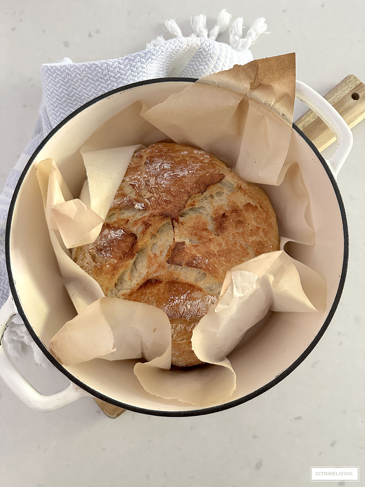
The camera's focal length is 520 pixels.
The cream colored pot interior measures 26.1 cm across.
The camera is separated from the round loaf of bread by 44.0 cm.
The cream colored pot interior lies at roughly 43.7 cm from the camera.
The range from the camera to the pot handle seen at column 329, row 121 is 41.4 cm.
